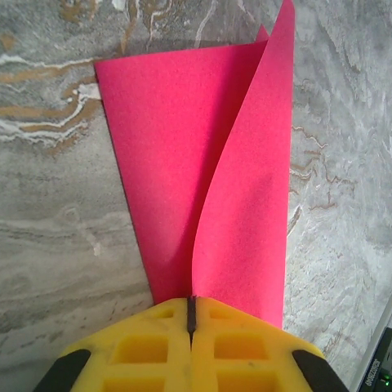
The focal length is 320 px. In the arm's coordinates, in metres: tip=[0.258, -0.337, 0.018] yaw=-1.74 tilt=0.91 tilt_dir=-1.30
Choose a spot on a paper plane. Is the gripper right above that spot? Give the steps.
Paper plane: at (190, 163)
Where the gripper would land: (175, 311)
Gap right in the picture ≈ 0.002 m
Gap up in the picture ≈ 0.044 m
Picture right, in the arm's axes = (cos(yaw), sin(yaw)) = (cos(-1.74), sin(-1.74)) = (-0.168, -0.986)
Picture up, in the arm's axes = (-sin(yaw), cos(yaw)) = (0.986, -0.168)
Move = gap right × picture right + gap up × picture up = 0.002 × (-0.168, -0.986) + 0.044 × (0.986, -0.168) = (0.043, -0.009) m
Goal = tip + move = (0.258, -0.337) + (0.043, -0.009) = (0.301, -0.346) m
Length of the move = √(0.043² + (-0.009)²) = 0.044 m
Lined up (within 0.02 m)? 0.044 ≥ 0.02, so no
